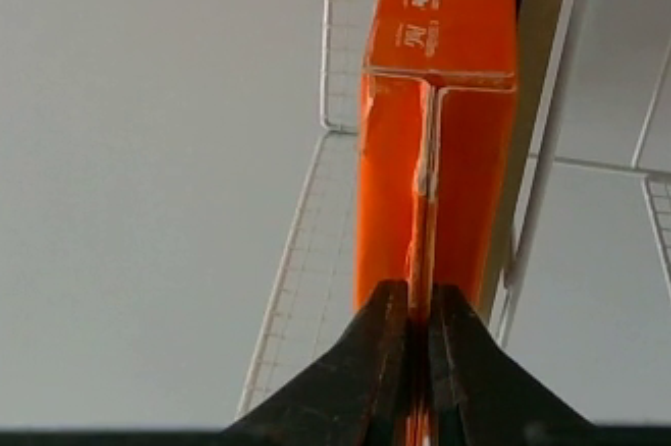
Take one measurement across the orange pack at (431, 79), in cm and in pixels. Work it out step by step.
Actual size ≈ 2.3 cm
Opposite edges: (364, 77), (514, 82)
Apparent size = sqrt((514 - 364)^2 + (82 - 77)^2) = 150 px
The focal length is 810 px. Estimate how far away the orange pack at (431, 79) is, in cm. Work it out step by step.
Distance from the camera = focal length * actual size / apparent size = 810 * 2.3 / 150 = 12.4 cm
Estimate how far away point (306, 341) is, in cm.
30.2
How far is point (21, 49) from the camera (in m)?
0.40
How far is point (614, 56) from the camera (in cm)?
37.9
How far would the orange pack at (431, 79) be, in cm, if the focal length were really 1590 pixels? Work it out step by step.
Distance from the camera = focal length * actual size / apparent size = 1590 * 2.3 / 150 = 24.4 cm
